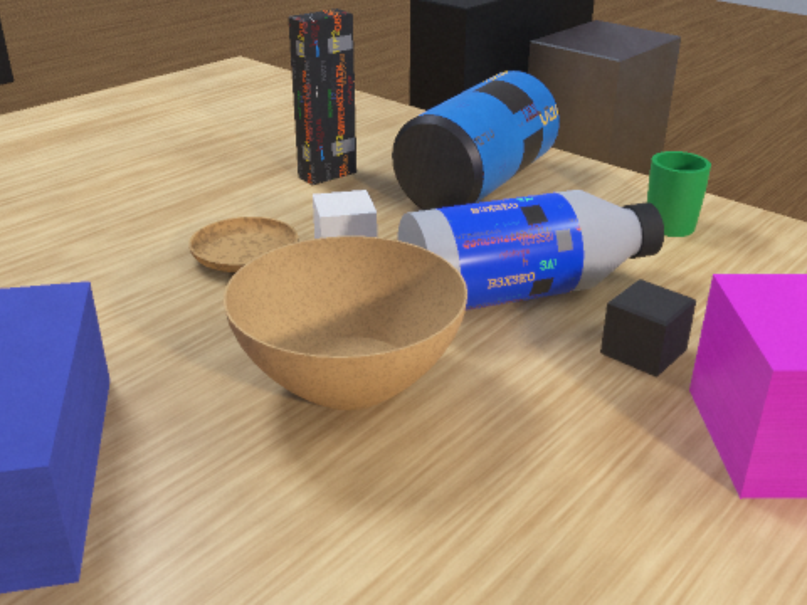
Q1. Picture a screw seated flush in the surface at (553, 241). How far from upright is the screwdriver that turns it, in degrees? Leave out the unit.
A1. 57

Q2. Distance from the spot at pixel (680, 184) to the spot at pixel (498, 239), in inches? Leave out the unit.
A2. 5.9

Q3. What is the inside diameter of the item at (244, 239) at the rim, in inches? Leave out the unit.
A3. 2.3

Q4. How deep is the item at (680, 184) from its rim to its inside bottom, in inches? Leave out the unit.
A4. 1.6

